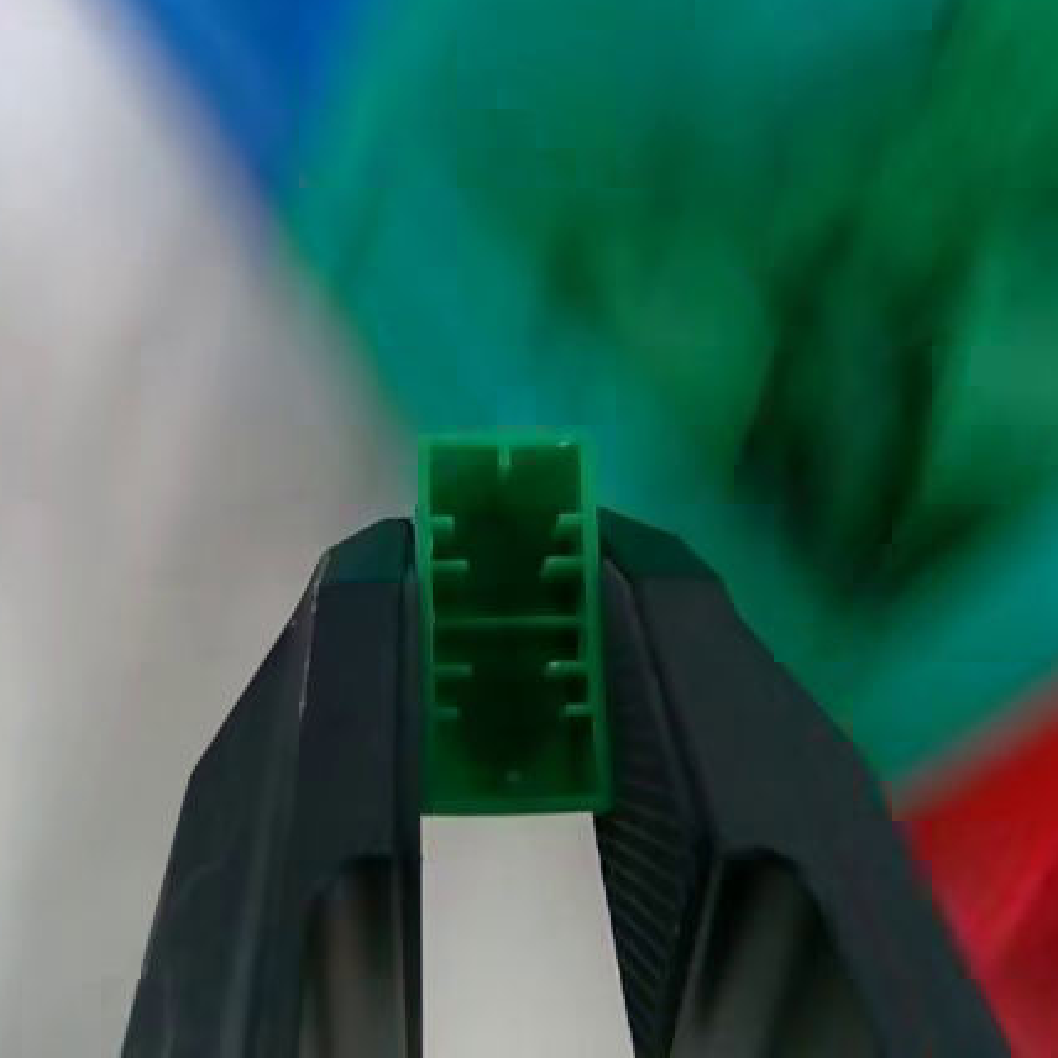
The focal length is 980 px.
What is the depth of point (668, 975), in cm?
6.4
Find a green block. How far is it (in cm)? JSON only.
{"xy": [510, 626], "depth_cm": 8.6}
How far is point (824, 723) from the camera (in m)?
0.064
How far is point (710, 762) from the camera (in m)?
0.061
